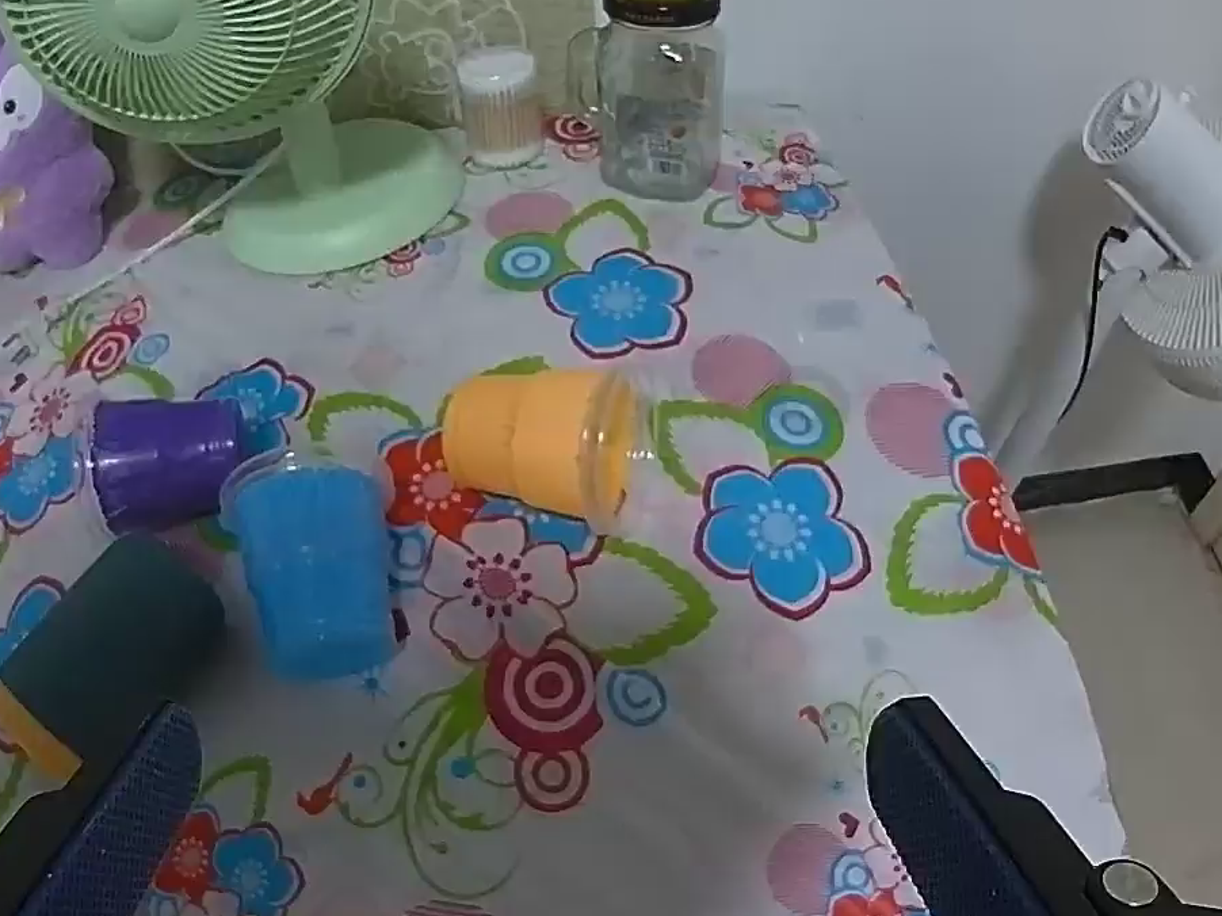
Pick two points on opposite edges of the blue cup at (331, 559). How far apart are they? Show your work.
True size: about 5.9 cm
Edge pixels: (245, 576), (389, 549)
Apparent size = sqrt((389 - 245)^2 + (576 - 549)^2) = 147 px
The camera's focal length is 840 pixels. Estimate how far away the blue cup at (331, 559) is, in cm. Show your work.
Distance = focal length * true size / apparent size = 840 * 5.9 / 147 = 33.7 cm
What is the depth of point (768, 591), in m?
0.35
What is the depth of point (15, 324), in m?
0.53
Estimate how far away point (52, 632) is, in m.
0.30
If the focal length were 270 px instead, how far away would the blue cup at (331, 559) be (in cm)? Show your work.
Distance = focal length * true size / apparent size = 270 * 5.9 / 147 = 10.8 cm
